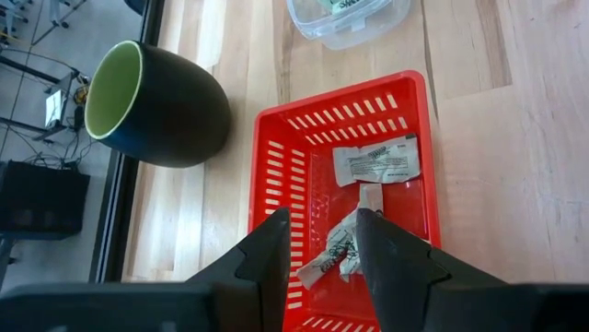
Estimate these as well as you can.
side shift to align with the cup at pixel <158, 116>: 11.8 centimetres left.
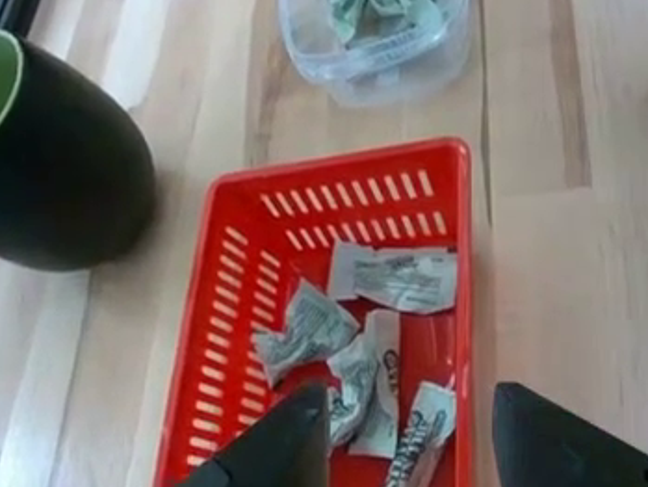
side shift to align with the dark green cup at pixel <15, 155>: 15.9 centimetres left.
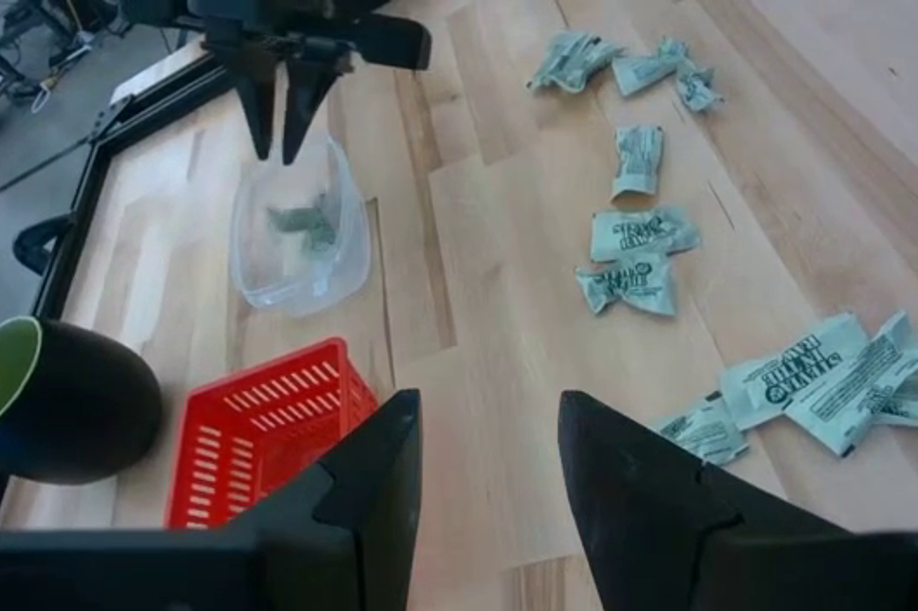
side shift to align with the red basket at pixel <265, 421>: 11.9 centimetres left.
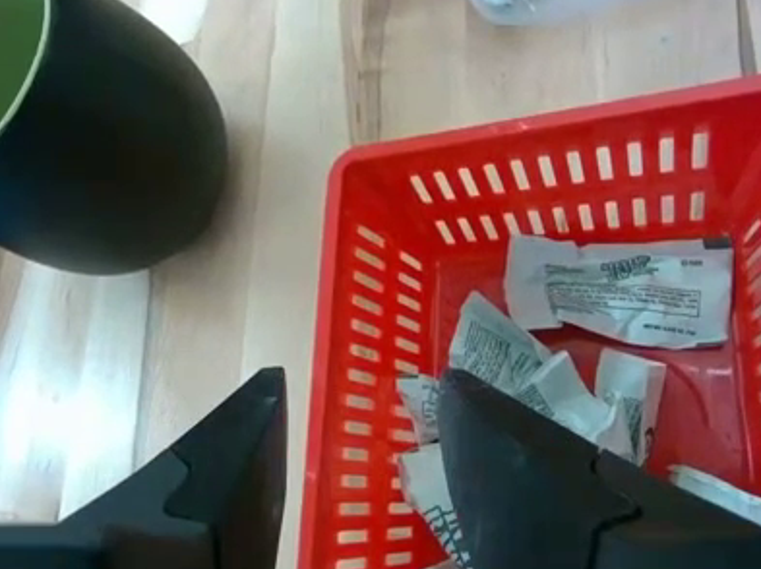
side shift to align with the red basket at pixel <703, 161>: 8.8 centimetres right.
